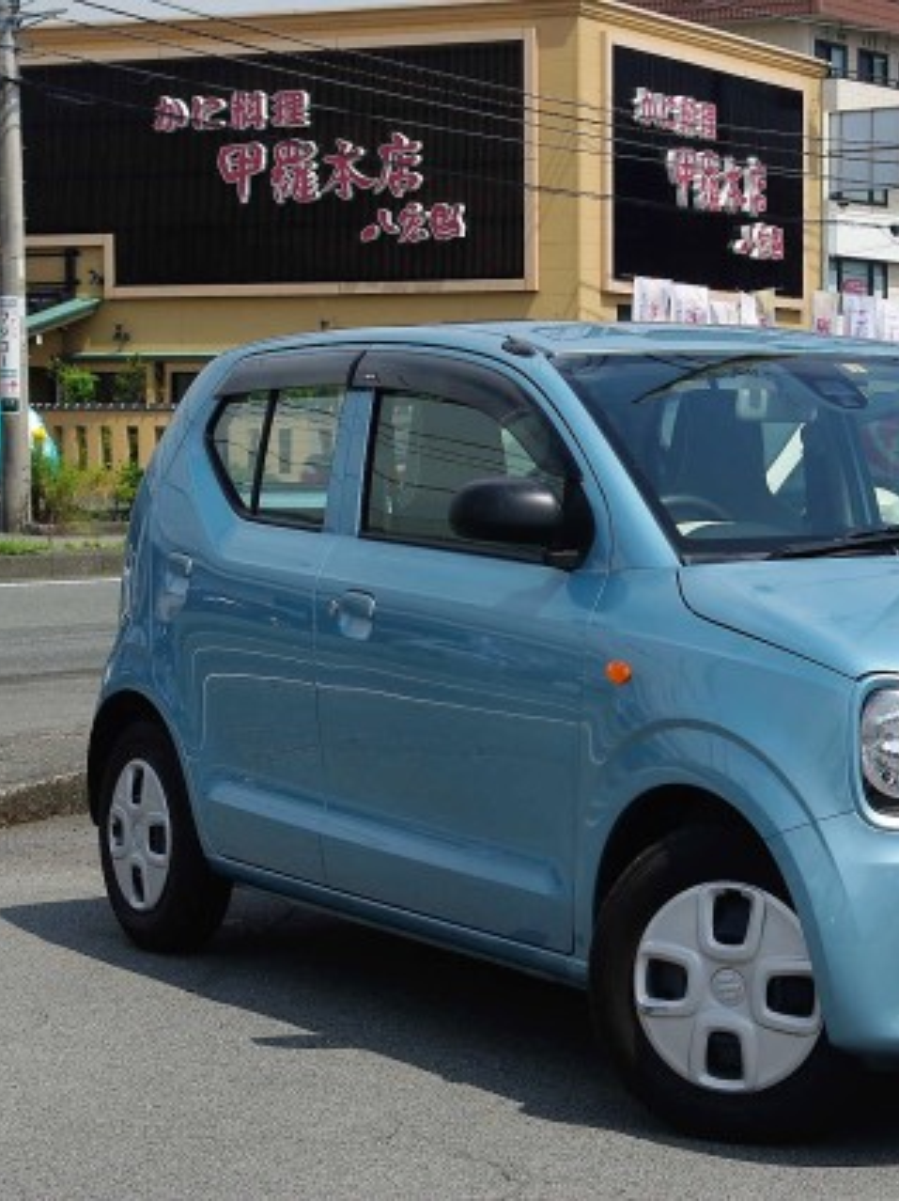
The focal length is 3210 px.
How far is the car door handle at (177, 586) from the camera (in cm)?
717.1
